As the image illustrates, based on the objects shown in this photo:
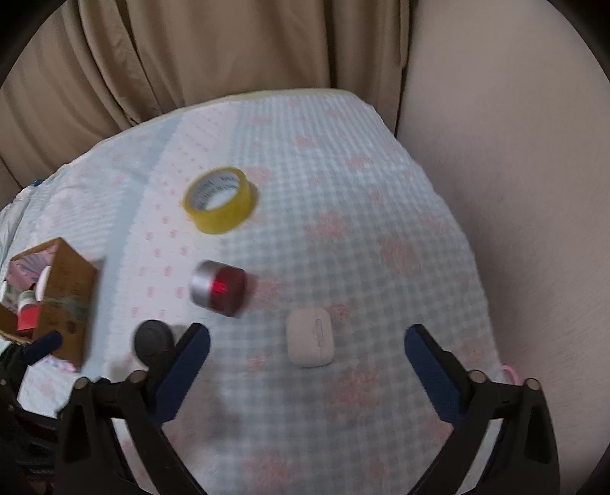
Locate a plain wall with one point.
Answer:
[515,190]

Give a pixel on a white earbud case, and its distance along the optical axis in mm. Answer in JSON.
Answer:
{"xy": [310, 337], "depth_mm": 214}

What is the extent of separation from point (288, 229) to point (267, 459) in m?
0.258

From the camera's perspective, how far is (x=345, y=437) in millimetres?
166

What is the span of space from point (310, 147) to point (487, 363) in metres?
0.419

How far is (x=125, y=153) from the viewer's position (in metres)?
0.439

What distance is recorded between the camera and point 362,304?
234mm

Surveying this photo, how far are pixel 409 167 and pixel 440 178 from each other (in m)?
0.210

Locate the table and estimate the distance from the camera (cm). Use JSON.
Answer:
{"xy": [343, 229], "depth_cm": 28.4}

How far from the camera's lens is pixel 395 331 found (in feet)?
0.712

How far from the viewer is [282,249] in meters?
0.272

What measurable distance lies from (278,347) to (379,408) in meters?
0.116

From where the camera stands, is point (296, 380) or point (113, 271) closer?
point (296, 380)

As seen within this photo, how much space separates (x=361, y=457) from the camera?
0.153 metres

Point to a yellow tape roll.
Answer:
(220, 199)

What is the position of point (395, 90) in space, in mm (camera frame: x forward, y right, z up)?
(534, 272, 518)

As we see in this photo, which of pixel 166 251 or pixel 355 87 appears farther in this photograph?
pixel 355 87

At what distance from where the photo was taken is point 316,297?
24.1cm

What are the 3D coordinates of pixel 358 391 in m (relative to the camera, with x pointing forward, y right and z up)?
(0.189, 0.049, -0.122)

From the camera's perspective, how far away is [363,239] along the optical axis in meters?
0.275

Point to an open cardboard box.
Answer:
(63,297)

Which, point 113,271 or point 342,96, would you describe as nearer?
point 113,271
